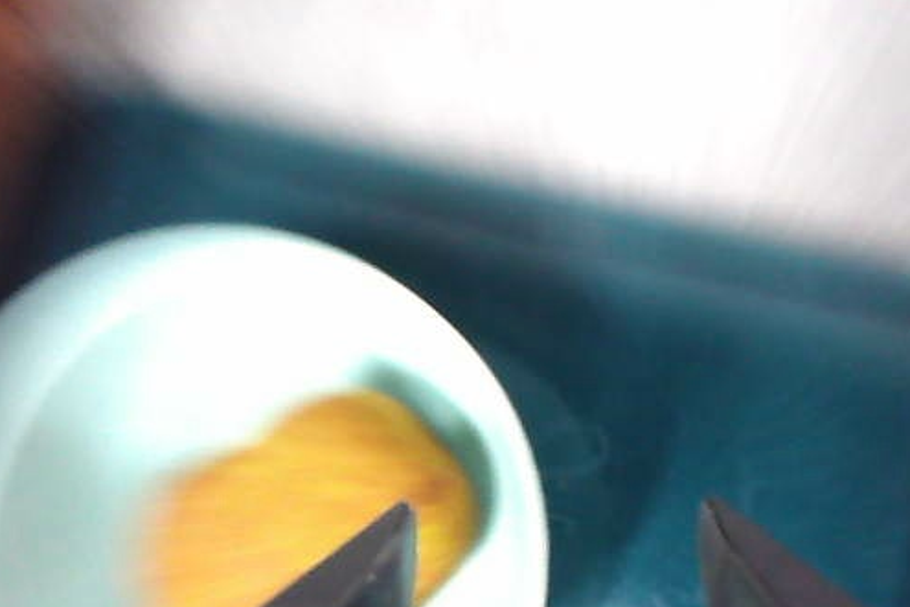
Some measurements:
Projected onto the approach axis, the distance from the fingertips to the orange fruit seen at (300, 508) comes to 4 cm.
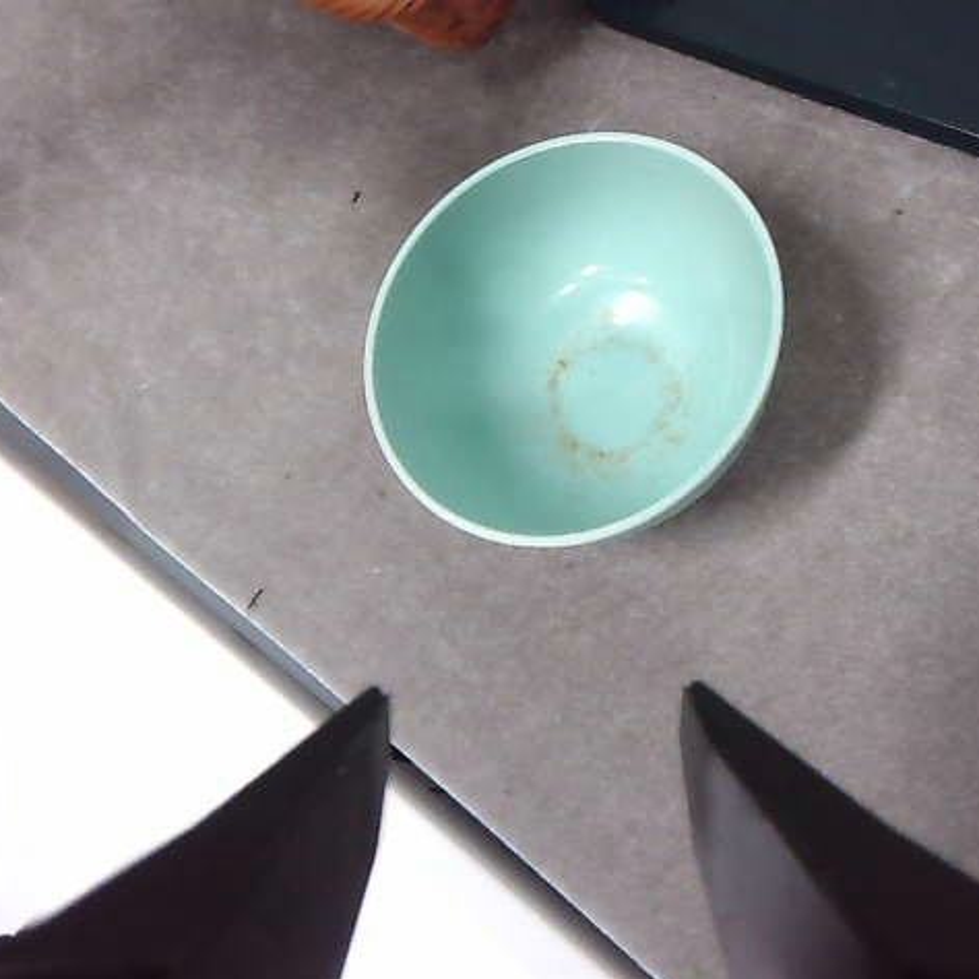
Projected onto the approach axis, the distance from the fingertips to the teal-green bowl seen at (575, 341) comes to 20 cm.
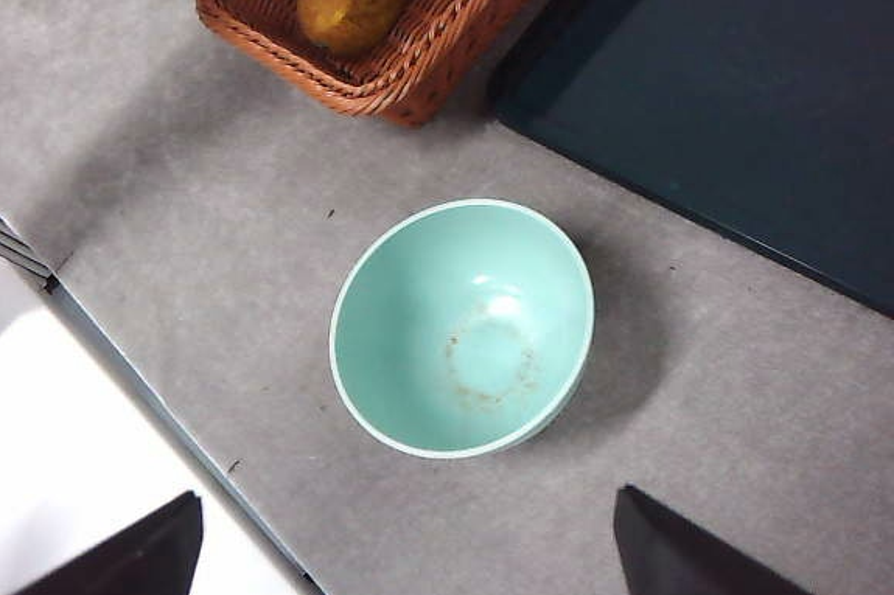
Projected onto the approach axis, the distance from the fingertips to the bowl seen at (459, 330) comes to 23 cm.
